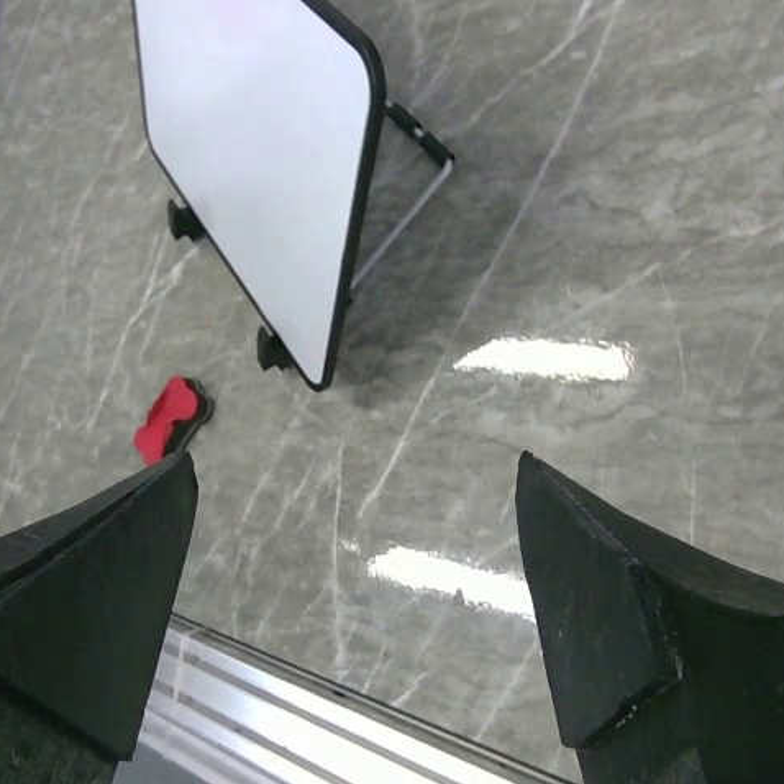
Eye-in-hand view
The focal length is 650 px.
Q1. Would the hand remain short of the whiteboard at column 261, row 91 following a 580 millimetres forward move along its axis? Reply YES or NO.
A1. NO

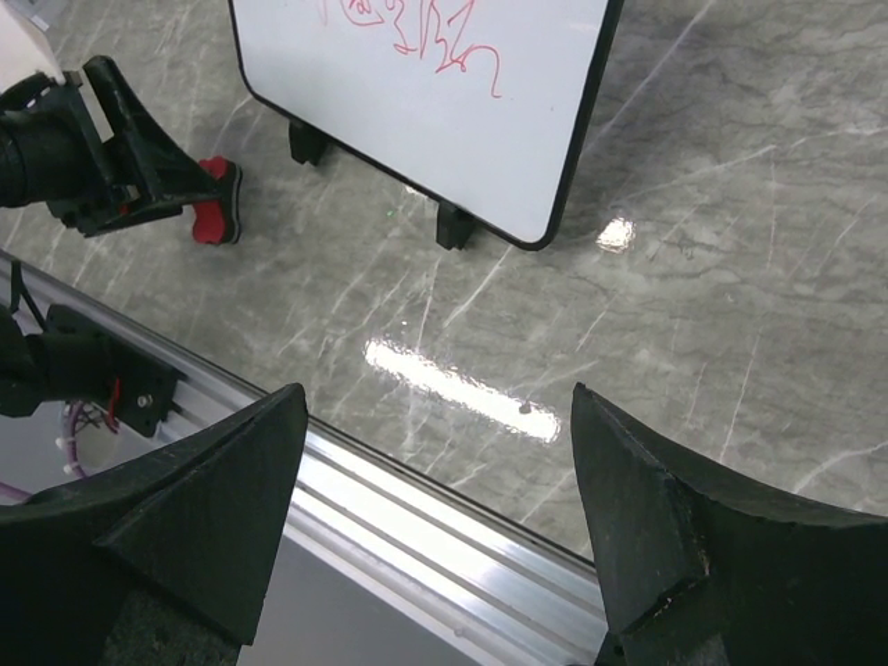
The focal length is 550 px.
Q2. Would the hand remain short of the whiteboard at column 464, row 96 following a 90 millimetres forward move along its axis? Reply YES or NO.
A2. YES

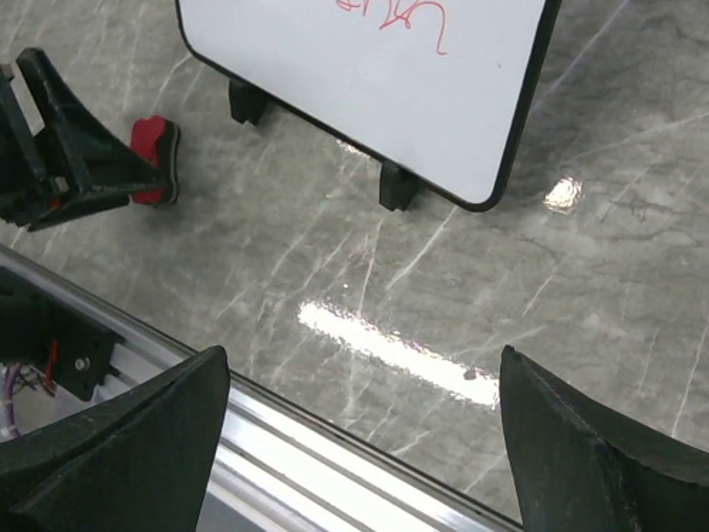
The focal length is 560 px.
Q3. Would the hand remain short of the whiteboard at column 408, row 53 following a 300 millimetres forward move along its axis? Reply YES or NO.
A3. NO

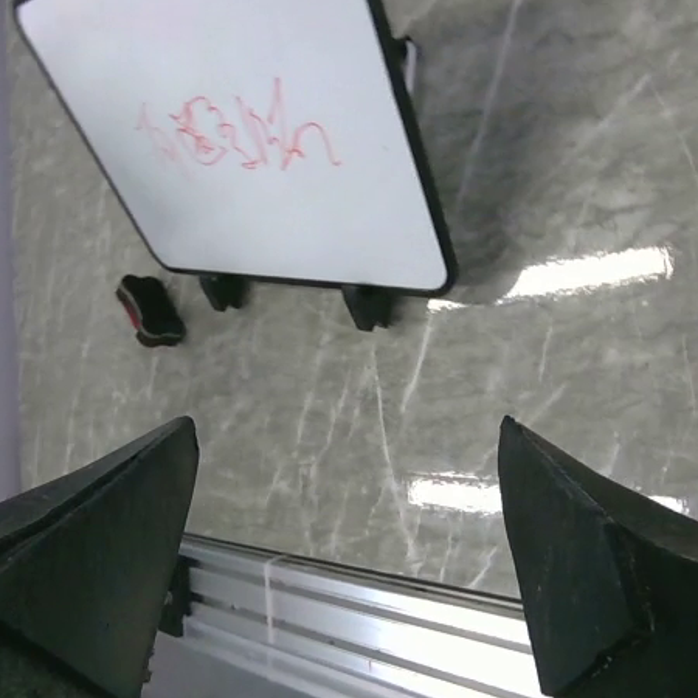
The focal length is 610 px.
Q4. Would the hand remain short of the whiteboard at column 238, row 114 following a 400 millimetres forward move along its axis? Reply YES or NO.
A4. NO

